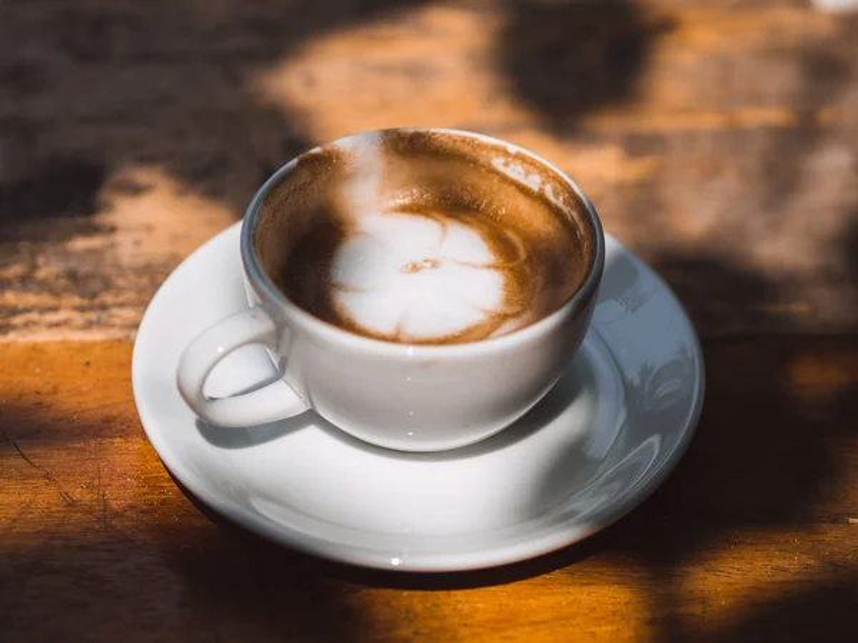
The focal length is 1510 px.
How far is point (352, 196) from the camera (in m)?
0.45
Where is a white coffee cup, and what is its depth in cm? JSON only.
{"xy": [389, 367], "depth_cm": 36.8}
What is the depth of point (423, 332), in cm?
41.1
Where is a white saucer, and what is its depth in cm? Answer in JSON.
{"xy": [434, 490], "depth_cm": 39.4}
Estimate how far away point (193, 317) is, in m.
0.44
